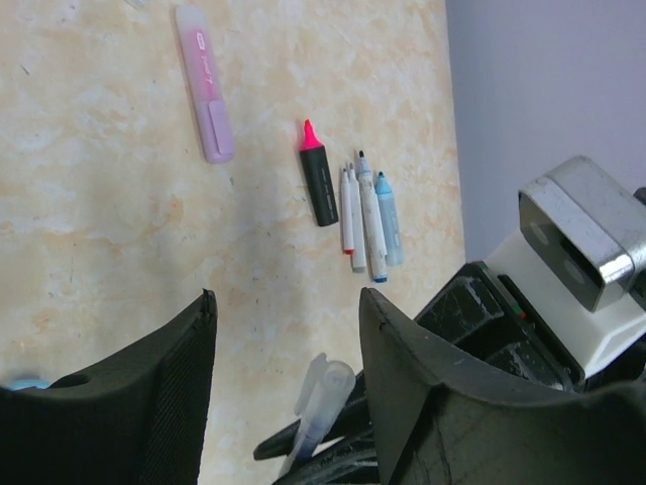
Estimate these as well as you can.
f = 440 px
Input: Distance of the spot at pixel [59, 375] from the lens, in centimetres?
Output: Roughly 25.4 cm.
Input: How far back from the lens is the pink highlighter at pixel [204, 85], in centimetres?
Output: Roughly 32.4 cm.
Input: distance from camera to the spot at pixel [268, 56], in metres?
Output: Roughly 0.389 m.
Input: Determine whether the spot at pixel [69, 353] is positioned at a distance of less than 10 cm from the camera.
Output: No.
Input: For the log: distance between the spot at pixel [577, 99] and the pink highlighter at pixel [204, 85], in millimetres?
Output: Roughly 490 mm.
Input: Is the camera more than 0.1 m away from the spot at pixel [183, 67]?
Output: Yes.
